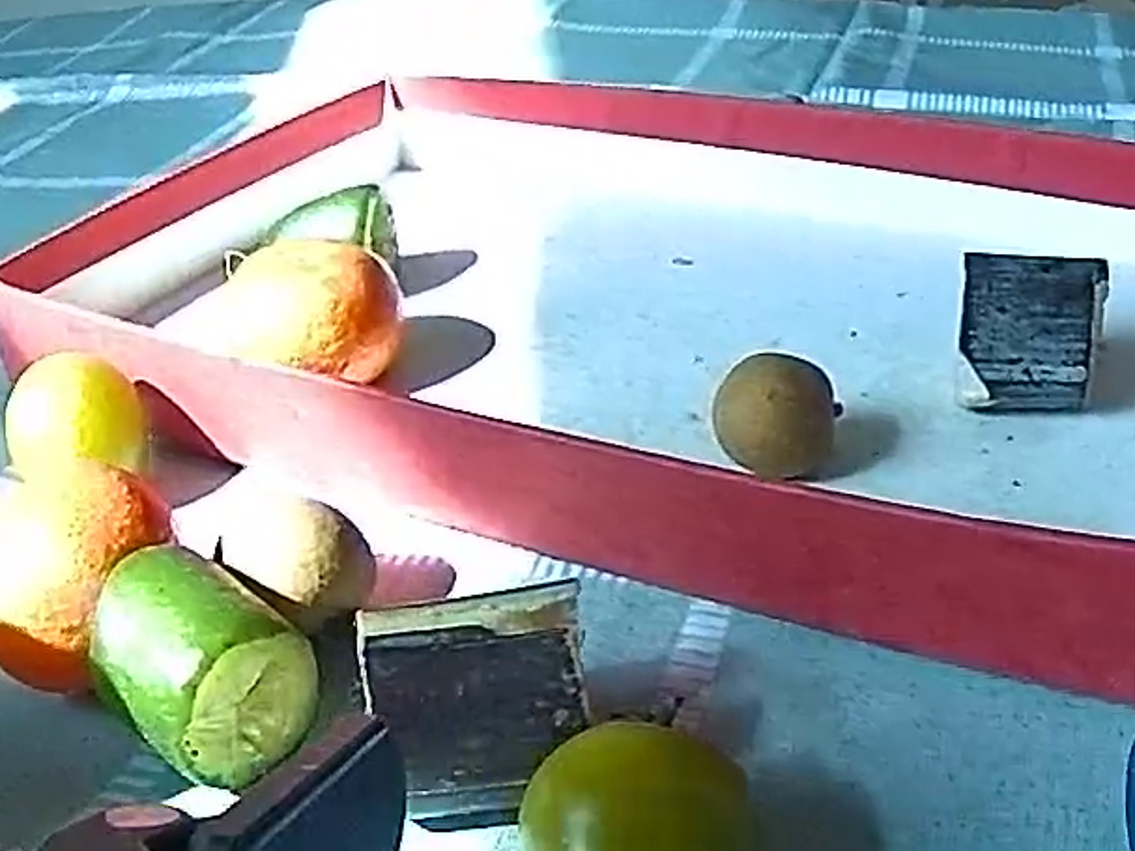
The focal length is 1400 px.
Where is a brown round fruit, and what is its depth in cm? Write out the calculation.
Location: (775, 412)
Edge pixels: (713, 401), (833, 428)
Size in the image = √((833 - 713)² + (428 - 401)²) = 123 px
Physical size ≈ 2.6 cm
Distance from the camera = focal length · physical size / size in the image = 1400 · 2.6 / 123 = 29.6 cm
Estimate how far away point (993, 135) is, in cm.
39.3
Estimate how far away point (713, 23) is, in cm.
65.4
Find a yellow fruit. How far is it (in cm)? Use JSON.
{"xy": [79, 403], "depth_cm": 28.1}
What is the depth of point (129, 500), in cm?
23.1
